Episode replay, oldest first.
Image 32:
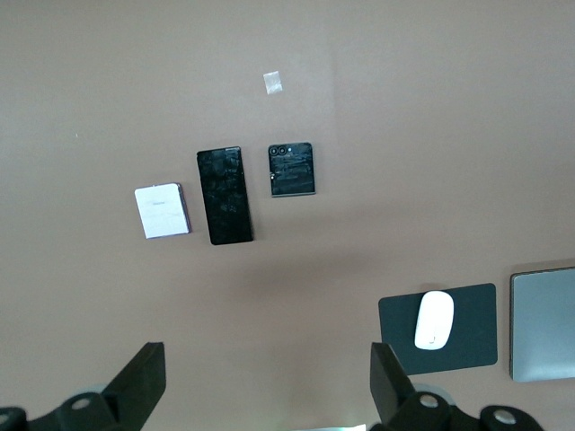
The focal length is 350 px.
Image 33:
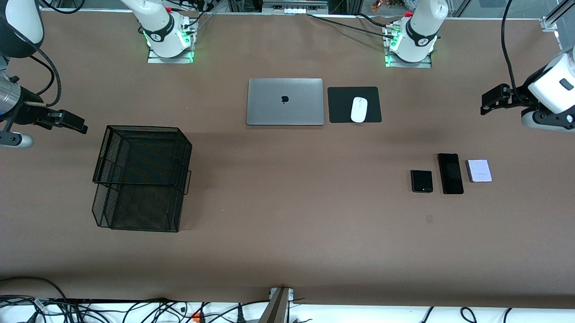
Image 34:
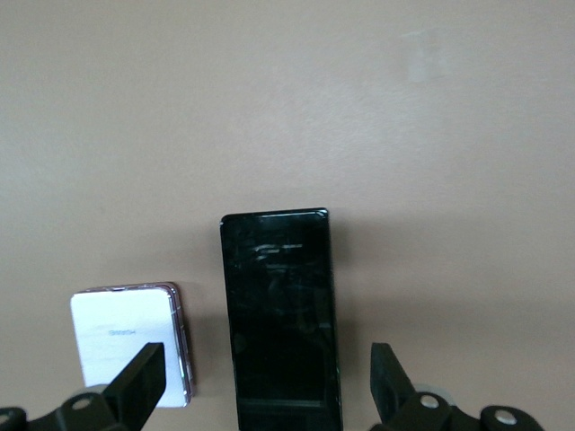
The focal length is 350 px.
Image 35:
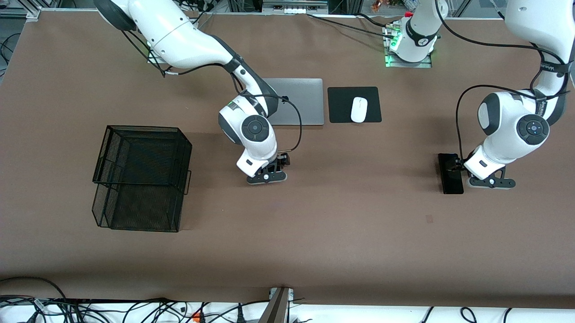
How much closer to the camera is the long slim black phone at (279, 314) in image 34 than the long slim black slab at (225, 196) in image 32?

0.350 m

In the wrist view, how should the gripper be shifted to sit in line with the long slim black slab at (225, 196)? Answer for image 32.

left: 0.098 m and up: 0.064 m

